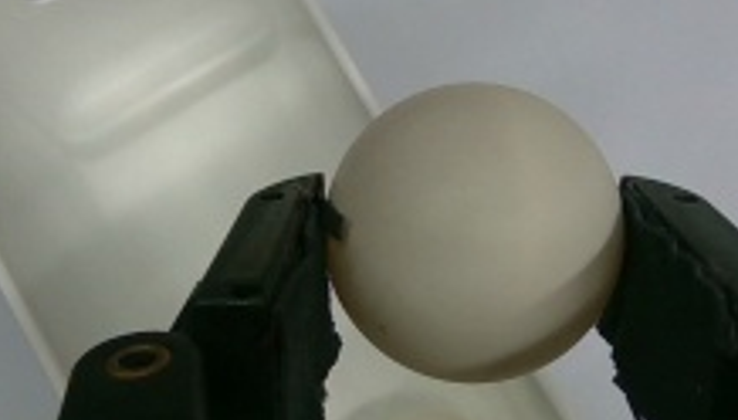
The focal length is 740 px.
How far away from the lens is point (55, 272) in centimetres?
20.5

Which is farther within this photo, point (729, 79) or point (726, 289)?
point (729, 79)

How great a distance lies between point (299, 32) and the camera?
276mm

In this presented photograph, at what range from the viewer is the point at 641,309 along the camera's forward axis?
0.299 ft

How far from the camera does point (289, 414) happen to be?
0.259 ft

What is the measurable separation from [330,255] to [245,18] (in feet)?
0.638

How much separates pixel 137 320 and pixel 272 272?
193 mm

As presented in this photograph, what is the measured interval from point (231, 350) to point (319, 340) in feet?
0.067

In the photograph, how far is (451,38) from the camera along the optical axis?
27.3 centimetres

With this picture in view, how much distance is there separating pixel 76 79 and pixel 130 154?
3.2cm

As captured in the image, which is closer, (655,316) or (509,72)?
(655,316)

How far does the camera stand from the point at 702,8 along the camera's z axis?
0.269 meters

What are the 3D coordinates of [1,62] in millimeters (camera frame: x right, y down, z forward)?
(-114, -46, 233)

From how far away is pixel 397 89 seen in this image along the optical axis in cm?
27.1

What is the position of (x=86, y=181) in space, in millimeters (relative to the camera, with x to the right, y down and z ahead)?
(-101, -10, 267)

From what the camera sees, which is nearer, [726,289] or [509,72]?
[726,289]

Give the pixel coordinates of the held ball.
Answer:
(475, 228)

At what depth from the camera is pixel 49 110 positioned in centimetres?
26.1
